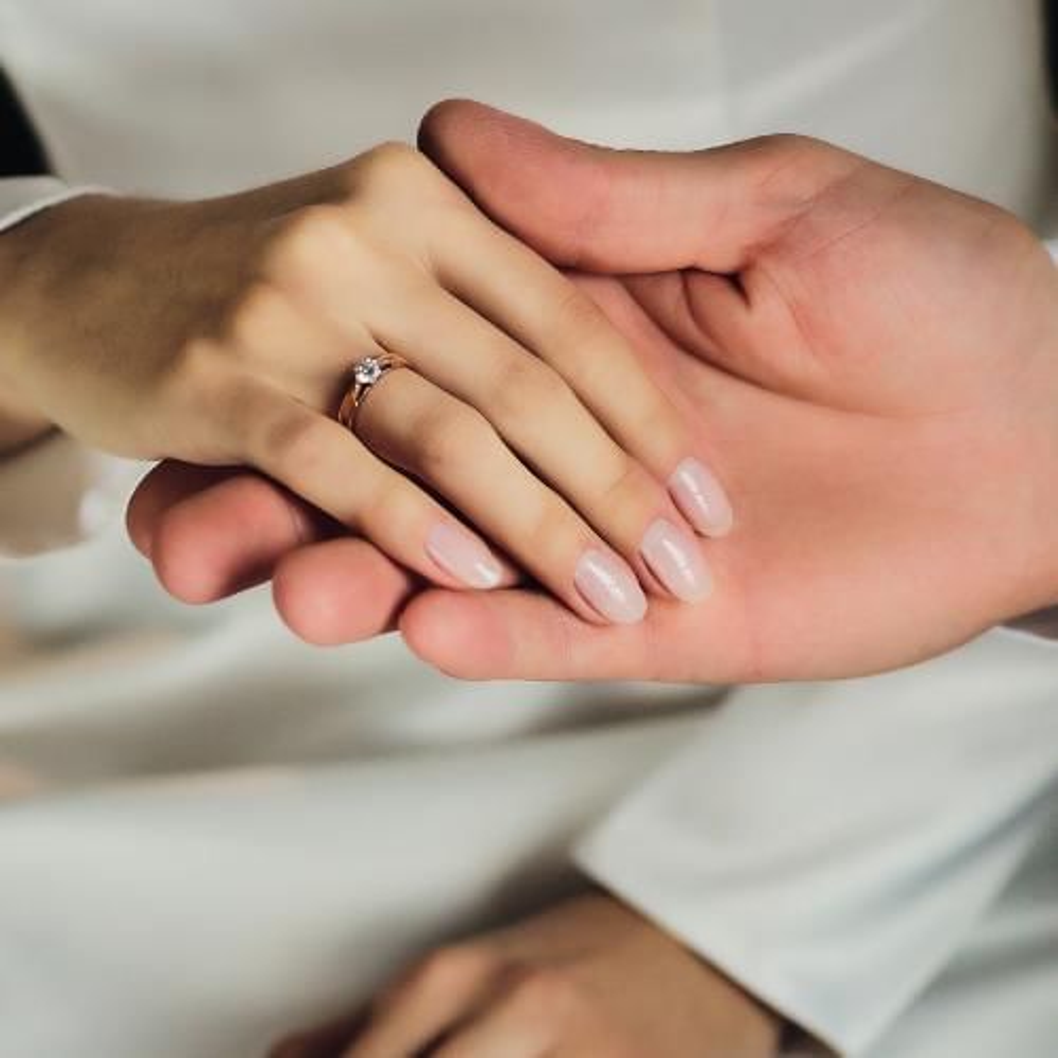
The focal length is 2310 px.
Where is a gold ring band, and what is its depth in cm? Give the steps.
Pixel: (367, 384)
Opposite edges: (339, 422), (388, 354)
Span in pixels = √((388 - 339)² + (422 - 354)²) = 84 px
True span ≈ 1.5 cm
Depth = focal length · true span / span in pixels = 2310 · 1.5 / 84 = 41.2 cm
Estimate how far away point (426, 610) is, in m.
0.396
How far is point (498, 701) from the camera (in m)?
0.512
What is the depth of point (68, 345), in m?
0.448
